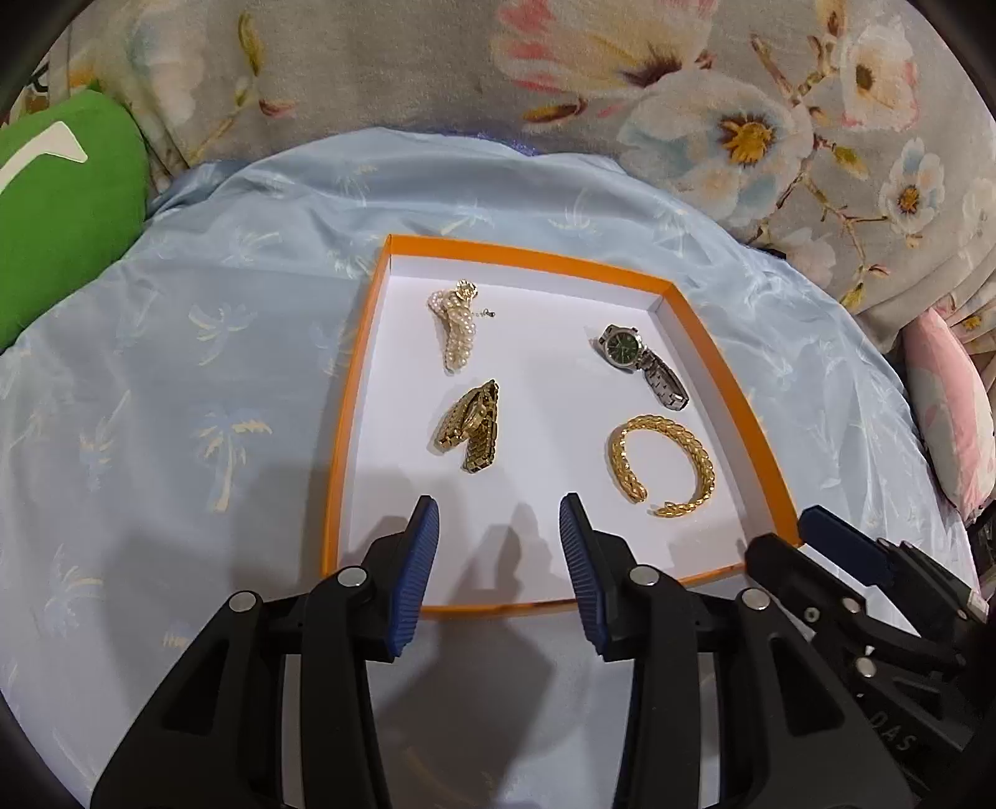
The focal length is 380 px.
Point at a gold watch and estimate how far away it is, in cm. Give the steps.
Position in the image: (471, 425)
Edge pixels: (441, 425), (497, 426)
Size in the image = √((497 − 441)² + (426 − 425)²) = 56 px
Physical size ≈ 2.5 cm
Distance from the camera = focal length × physical size / size in the image = 380 × 2.5 / 56 = 17.0 cm
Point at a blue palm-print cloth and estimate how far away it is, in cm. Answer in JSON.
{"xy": [186, 374], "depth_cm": 15.2}
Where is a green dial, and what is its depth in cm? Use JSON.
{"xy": [644, 364], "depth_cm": 22.6}
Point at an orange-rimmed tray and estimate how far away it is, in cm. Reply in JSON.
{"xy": [529, 258], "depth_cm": 23.7}
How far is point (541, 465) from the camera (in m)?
0.17
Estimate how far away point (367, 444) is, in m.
0.16
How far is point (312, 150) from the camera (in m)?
0.25
